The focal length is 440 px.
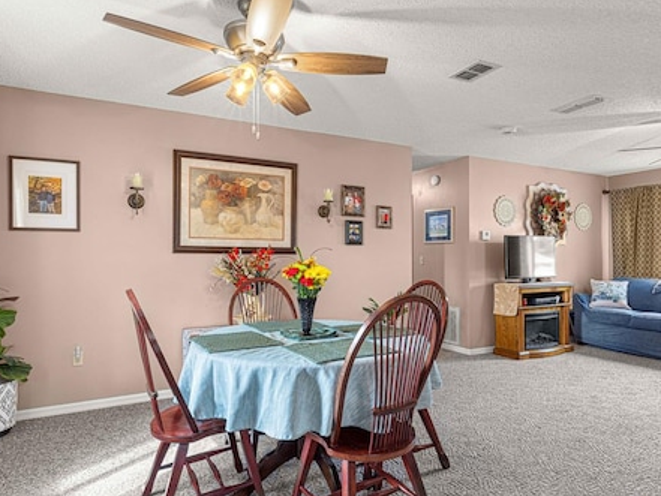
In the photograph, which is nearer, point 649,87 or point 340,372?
point 340,372

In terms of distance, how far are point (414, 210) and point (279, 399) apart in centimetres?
499

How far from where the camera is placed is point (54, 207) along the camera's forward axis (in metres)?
3.40

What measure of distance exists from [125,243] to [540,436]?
3.40 m

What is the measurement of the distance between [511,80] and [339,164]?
1929 mm

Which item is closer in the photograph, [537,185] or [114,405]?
[114,405]

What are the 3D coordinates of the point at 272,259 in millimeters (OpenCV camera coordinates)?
(-551, 116, 4172)

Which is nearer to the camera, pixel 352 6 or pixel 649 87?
pixel 352 6

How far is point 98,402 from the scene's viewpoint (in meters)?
3.48

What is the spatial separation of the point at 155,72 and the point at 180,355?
2.27m

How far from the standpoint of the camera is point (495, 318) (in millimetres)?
5462

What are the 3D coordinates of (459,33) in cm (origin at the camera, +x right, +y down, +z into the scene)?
(72, -119, 245)

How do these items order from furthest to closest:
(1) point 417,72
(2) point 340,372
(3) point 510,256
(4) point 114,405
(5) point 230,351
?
(3) point 510,256 > (4) point 114,405 > (1) point 417,72 > (5) point 230,351 > (2) point 340,372

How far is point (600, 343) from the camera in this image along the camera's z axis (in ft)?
18.5

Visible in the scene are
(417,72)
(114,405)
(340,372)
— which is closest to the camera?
(340,372)

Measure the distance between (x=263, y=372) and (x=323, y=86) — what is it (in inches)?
89.1

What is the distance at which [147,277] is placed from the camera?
368 cm

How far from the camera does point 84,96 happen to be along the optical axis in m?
3.48

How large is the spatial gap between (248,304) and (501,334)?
3459 mm

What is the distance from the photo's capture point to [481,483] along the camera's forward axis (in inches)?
89.3

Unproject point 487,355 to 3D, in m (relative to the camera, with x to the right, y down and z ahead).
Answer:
(1.92, 1.32, 5.30)

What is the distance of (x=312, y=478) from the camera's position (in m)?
2.34

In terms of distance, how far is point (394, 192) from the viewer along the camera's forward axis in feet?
16.2
